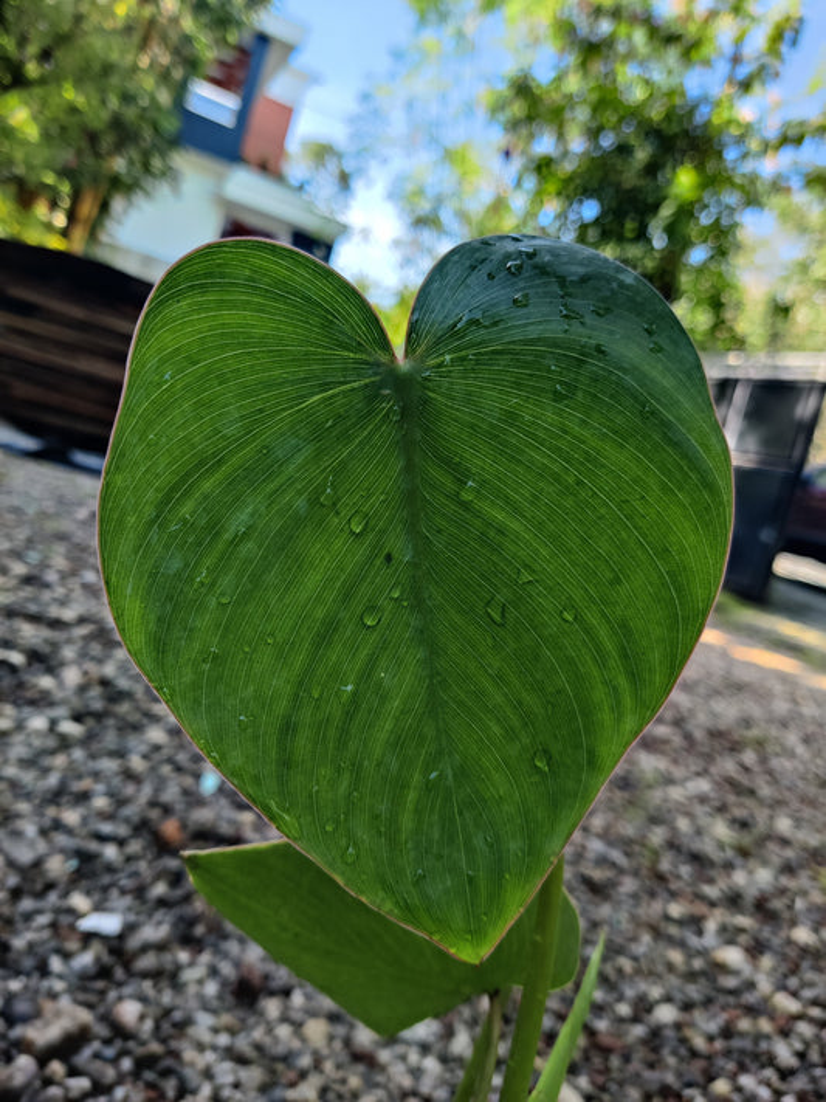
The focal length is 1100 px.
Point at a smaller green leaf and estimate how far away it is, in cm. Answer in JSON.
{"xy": [358, 938], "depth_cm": 41.2}
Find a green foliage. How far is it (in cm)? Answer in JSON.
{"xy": [417, 552], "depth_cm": 30.0}
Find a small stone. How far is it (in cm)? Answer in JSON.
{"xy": [58, 1031], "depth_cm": 54.6}
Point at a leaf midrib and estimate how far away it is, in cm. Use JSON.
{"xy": [420, 583], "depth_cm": 29.9}
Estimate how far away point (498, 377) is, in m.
0.298
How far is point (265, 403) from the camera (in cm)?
30.3
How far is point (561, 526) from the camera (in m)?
0.294
